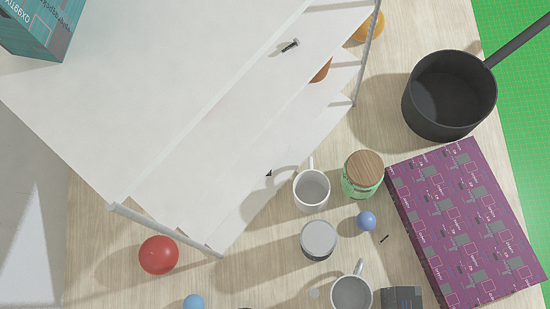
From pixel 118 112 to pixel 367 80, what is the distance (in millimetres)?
702

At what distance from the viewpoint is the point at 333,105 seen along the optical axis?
1.009m

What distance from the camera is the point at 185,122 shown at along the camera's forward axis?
0.436 m

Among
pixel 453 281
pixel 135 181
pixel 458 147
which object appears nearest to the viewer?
pixel 135 181

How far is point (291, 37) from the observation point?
25.92 inches

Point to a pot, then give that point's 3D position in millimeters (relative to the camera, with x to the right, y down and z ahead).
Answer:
[456, 89], at (392, -140, 1012)

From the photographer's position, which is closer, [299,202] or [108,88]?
[108,88]

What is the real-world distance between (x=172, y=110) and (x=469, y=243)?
65.7 cm

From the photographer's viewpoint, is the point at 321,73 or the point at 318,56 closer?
the point at 318,56

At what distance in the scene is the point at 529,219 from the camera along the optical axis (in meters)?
1.697

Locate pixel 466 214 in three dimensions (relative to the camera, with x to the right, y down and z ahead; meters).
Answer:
(0.360, 0.113, 0.881)

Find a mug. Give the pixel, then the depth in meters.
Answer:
[311,189], 0.969 meters

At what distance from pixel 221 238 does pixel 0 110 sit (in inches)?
18.08

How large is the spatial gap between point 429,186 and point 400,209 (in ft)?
0.234

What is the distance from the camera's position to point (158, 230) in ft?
1.784

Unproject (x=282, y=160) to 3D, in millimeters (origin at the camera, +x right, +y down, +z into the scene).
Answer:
(16, 14, 981)

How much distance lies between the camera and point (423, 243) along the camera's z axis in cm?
87.1

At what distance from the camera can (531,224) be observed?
169.1cm

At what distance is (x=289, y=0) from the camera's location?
46.7cm

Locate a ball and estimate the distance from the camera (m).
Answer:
(366, 221), 0.907 m
